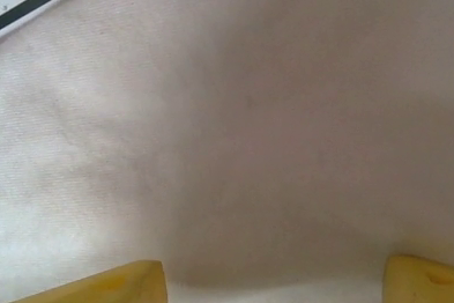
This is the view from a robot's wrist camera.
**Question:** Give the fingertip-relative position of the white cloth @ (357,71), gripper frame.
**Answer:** 1.8cm to the right, then 3.7cm up, then 2.3cm forward.

